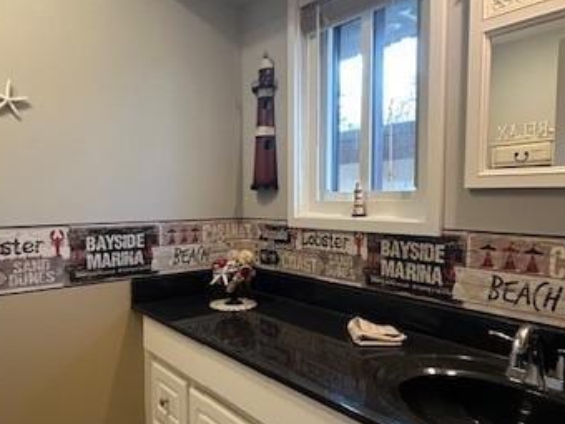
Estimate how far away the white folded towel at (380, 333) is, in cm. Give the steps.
Opposite edges: (346, 327), (404, 342)
Actual size ≈ 19.5 cm
Size in the image = √((404 - 346)² + (342 - 327)²) = 60 px
Focal length ≈ 430 px
Distance from the camera = focal length × actual size / size in the image = 430 × 19.5 / 60 = 139.8 cm
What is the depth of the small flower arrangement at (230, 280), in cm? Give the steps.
Opposite edges: (233, 250), (233, 311)
Actual size ≈ 26.1 cm
Size in the image = 311 - 250 = 61 px
Distance from the camera = focal length × actual size / size in the image = 430 × 26.1 / 61 = 184.0 cm
